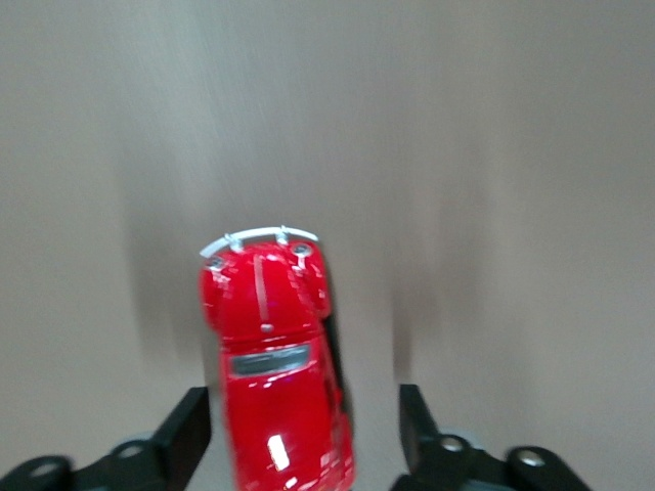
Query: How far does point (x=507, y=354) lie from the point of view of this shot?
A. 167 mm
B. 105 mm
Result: A
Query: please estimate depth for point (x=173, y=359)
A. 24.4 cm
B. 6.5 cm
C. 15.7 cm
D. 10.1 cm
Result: C
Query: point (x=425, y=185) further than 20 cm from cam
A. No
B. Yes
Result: A
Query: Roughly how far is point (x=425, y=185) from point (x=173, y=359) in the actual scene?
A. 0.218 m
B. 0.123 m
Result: B
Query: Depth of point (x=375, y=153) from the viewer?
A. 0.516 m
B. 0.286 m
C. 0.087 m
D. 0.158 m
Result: D
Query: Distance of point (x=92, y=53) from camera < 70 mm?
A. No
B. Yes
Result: A
